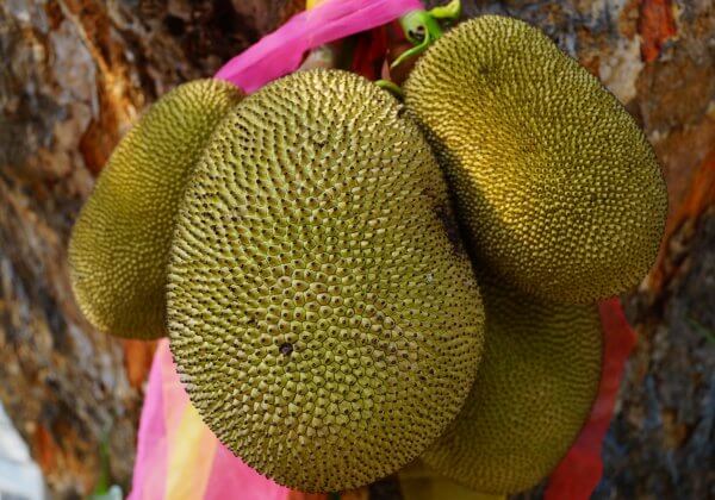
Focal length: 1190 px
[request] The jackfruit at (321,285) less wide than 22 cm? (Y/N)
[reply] N
